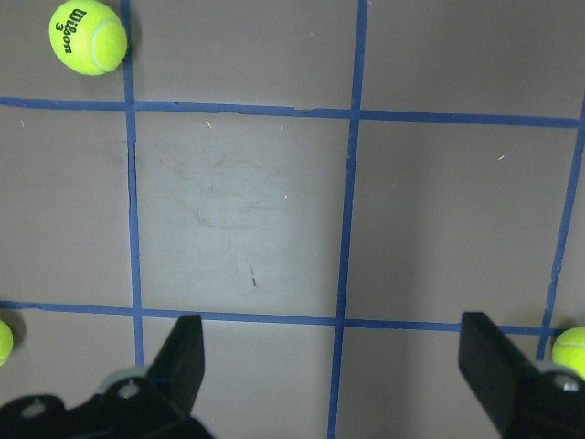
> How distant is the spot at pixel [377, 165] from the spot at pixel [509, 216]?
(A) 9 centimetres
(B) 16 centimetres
(B)
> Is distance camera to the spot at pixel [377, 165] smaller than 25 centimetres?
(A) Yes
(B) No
(B)
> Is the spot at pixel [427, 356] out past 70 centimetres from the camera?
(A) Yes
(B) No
(B)
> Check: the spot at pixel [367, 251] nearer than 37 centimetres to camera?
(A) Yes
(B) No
(B)
